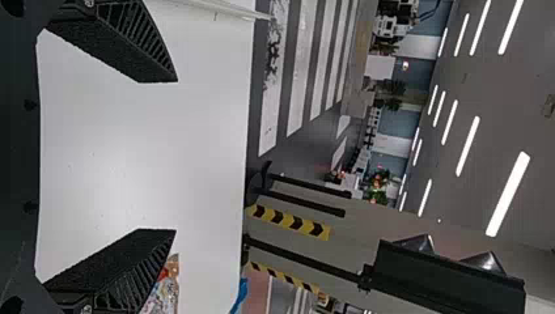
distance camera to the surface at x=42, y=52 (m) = 0.26
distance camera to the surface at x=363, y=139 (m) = 14.14
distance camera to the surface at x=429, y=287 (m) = 1.53
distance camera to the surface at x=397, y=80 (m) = 13.36
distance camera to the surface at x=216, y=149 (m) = 0.57
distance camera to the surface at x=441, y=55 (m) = 11.80
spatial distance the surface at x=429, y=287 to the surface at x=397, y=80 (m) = 13.47
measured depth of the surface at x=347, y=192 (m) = 2.76
